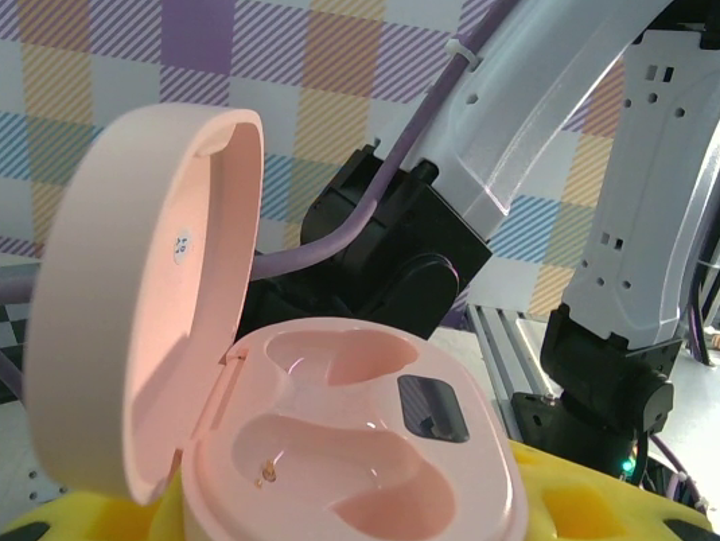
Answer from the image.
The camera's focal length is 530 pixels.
Compute the depth of the case at (357, 481) in camera coordinates.
1) 6.3 centimetres
2) 3.1 centimetres
Answer: 1)
Say how much deeper pixel (96, 111) sits than pixel (499, 23).
1) 19.9 centimetres
2) 90.5 centimetres
3) 42.5 centimetres
4) 192.7 centimetres
Answer: 3)
Let me check the distance from pixel (504, 359) to the case at (357, 481).
1) 124.4 centimetres
2) 265.9 centimetres
3) 58.2 centimetres
Answer: 3)
